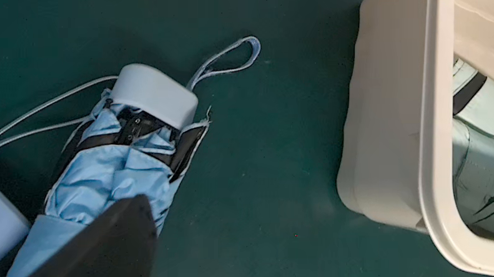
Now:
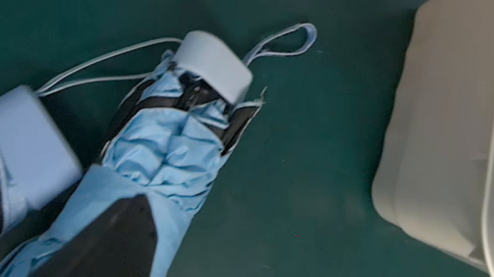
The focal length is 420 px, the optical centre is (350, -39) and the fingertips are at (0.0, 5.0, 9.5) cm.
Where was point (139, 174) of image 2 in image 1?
[84, 215]
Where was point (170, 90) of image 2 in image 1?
[107, 127]
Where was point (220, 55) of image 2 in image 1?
[158, 84]
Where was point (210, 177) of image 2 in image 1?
[163, 204]
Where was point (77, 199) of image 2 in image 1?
[24, 253]
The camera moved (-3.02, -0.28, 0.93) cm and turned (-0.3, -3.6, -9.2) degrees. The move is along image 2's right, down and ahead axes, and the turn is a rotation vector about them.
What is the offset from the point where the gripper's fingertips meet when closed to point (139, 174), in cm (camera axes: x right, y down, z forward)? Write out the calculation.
Same point in image 1: (84, 215)
Lens distortion: small
Without the rotation = (84, 215) rotated by (0.3, 3.6, 9.2) degrees = (85, 160)
Disparity in x = 85 − 139 = -54 px
Pixels from centre = 85 − 350 = -265 px
Depth = (focal length × move right − pixels from centre × move ahead) ÷ disparity = (420 × (-3.02) − (-265) × 0.93) ÷ (-54) = (-1268.4 − (-246.45)) ÷ (-54) = -1021.95 ÷ (-54) = 18.9 cm
Right of the camera ≈ -9.5 cm
Down from the camera ≈ 8.9 cm
From the fingertips = (right, down, depth) − fingertips = (-9.5, 8.9, 18.9) − (0.0, 5.0, 9.5) = (-9.5, 3.9, 9.4) cm
Between the fingers? no
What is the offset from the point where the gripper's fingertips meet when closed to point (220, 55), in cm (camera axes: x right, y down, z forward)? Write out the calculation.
Same point in image 1: (158, 84)
Lens distortion: small
Without the rotation = (158, 84) rotated by (0.3, 3.6, 9.2) degrees = (173, 49)
Disparity in x = 173 − 220 = -47 px
Pixels from centre = 173 − 350 = -177 px
Depth = (focal length × move right − pixels from centre × move ahead) ÷ disparity = (420 × (-3.02) − (-177) × 0.93) ÷ (-47) = (-1268.4 − (-164.61)) ÷ (-47) = -1103.79 ÷ (-47) = 23.5 cm
Right of the camera ≈ -7.3 cm
Down from the camera ≈ 4.9 cm
From the fingertips = (right, down, depth) − fingertips = (-7.3, 4.9, 23.5) − (0.0, 5.0, 9.5) = (-7.3, -0.1, 14.0) cm
Between the fingers? no
